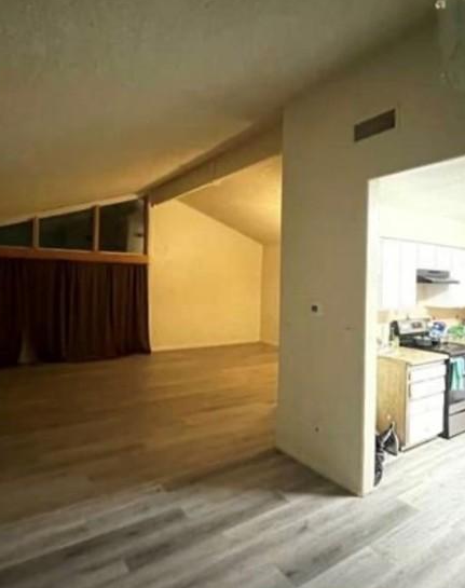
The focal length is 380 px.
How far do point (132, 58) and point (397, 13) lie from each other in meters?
1.47

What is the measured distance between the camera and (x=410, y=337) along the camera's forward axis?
446 cm

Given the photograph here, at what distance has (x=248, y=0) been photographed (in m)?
1.46

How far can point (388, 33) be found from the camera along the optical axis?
7.41 feet

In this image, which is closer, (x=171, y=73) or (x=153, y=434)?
(x=171, y=73)

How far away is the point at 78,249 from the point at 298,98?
506cm

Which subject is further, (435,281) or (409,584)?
(435,281)

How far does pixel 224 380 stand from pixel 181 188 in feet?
9.85

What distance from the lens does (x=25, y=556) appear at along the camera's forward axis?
2175 mm

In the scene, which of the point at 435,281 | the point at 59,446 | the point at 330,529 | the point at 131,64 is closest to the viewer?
the point at 131,64

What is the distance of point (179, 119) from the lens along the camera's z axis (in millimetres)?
2901

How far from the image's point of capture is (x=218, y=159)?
468 centimetres

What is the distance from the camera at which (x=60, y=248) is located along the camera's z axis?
6.62m

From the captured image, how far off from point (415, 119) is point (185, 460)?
306 cm

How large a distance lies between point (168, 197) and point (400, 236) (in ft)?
12.4

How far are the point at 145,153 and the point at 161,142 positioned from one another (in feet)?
1.26

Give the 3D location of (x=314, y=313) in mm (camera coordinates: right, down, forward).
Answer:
(650, 138, 3191)

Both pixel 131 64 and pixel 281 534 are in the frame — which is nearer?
pixel 131 64

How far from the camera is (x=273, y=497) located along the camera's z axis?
2858mm

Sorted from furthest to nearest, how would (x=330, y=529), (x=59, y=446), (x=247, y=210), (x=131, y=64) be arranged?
1. (x=247, y=210)
2. (x=59, y=446)
3. (x=330, y=529)
4. (x=131, y=64)

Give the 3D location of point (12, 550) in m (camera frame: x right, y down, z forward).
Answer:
(-1.23, 1.41, 2.21)

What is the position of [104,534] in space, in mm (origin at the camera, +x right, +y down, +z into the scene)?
(-769, 1404, 2390)

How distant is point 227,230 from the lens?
28.3 ft
